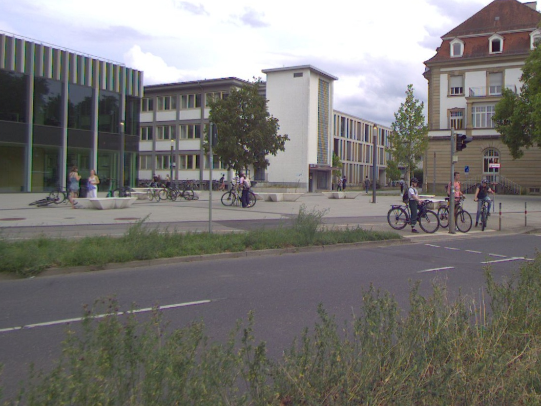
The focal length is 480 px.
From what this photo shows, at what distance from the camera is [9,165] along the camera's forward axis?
239 feet

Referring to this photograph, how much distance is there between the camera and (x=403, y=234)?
12845 mm

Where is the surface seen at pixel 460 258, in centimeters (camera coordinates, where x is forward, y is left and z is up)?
(924, -378, -107)

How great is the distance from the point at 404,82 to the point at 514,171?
16429 millimetres

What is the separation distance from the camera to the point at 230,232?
1228 cm

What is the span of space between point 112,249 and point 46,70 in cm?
3113

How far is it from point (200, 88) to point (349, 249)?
45.0 meters

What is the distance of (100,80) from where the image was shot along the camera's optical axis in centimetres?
3978

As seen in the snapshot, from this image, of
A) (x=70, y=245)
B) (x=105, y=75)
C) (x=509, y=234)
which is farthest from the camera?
(x=105, y=75)

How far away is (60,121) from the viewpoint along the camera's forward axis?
3735 centimetres

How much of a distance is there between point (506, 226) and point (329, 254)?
28.9 ft

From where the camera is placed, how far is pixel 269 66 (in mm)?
52146

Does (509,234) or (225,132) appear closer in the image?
(509,234)

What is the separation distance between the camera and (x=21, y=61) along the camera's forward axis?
34.7 m

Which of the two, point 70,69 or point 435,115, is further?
point 435,115

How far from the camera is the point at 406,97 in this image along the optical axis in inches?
1587

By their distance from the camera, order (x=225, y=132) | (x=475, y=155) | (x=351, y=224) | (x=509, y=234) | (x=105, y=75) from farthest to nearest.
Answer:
(x=475, y=155)
(x=105, y=75)
(x=225, y=132)
(x=351, y=224)
(x=509, y=234)

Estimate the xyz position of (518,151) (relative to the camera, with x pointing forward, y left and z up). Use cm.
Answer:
(3801, -2096, 415)

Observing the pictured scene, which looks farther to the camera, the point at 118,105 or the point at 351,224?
the point at 118,105

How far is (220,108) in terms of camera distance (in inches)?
877

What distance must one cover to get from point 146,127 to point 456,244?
178 ft

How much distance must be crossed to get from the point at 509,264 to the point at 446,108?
163 feet

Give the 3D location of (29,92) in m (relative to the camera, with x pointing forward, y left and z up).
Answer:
(35.17, 16.24, 7.33)
